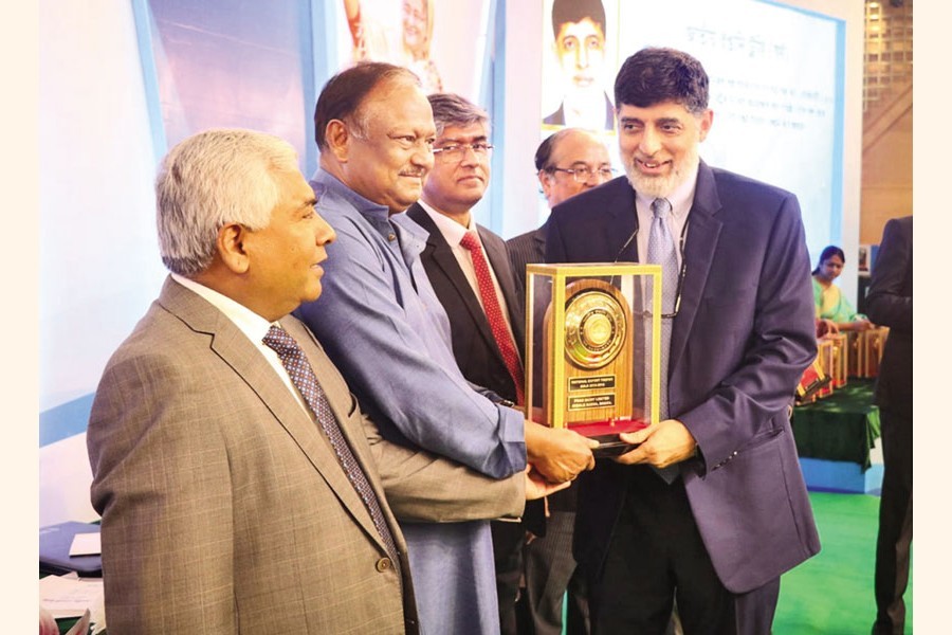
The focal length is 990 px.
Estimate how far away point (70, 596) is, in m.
2.434
